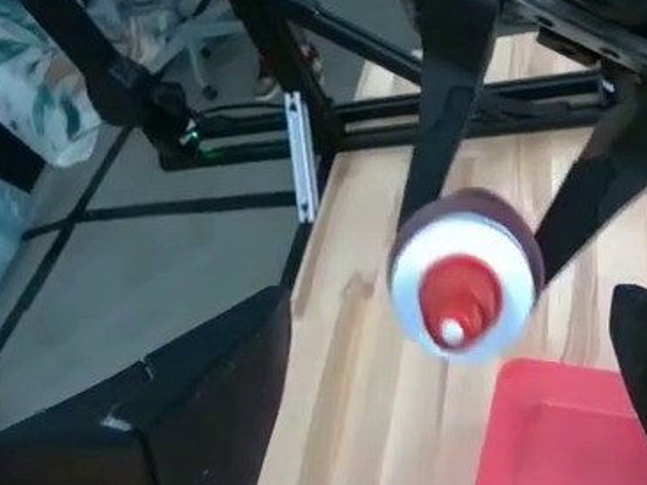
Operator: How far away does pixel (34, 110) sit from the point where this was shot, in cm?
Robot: 275.9 cm
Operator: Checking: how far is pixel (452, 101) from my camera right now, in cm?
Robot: 14.8 cm
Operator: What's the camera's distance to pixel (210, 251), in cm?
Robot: 206.8 cm
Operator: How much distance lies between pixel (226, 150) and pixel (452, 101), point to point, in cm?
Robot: 71.3 cm
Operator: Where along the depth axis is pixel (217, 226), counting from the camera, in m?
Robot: 2.131 m
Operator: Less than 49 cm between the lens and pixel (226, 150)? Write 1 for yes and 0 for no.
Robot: 0
